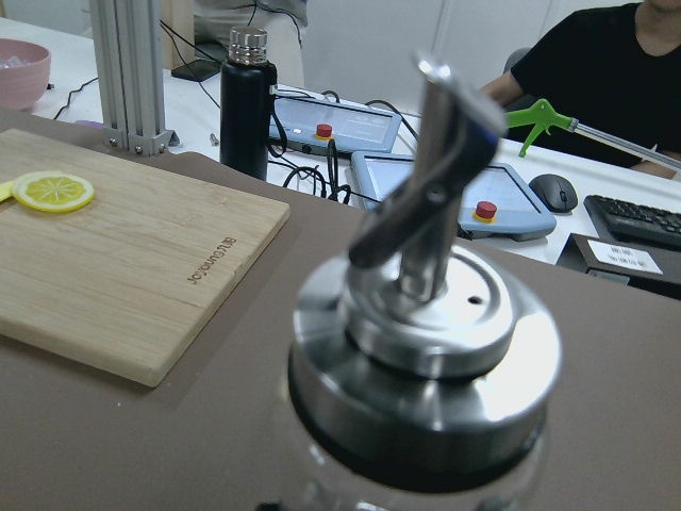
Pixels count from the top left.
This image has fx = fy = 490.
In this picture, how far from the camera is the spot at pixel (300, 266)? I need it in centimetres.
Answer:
43.9 centimetres
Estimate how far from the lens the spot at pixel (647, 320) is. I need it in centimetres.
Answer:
45.2 centimetres
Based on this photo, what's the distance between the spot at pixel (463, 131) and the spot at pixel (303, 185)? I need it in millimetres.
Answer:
652 millimetres
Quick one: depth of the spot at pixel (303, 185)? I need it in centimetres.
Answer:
78.8 centimetres
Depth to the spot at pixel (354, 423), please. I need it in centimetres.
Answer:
18.0 centimetres
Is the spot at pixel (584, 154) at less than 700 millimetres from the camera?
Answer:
No
